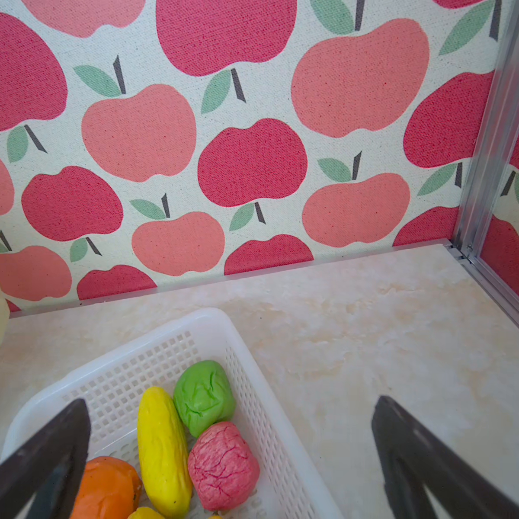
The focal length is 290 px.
Turned a quarter turn clockwise, would the orange fruit seen at (111, 483) sit above the green fruit seen at (204, 398) in the picture?
Answer: yes
Tapping the orange fruit seen at (111, 483) on its right side as the camera sees it: will that move the orange fruit seen at (111, 483) away from the green fruit seen at (204, 398)?
Answer: yes
Relative to the basket seen at (111, 381), is steering to the left a move toward or away from it?
Answer: toward
Suppose a robot drags the yellow mango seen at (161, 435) a little to the left. Relative to the image, is that away from the centre or toward the centre?
Answer: away from the centre
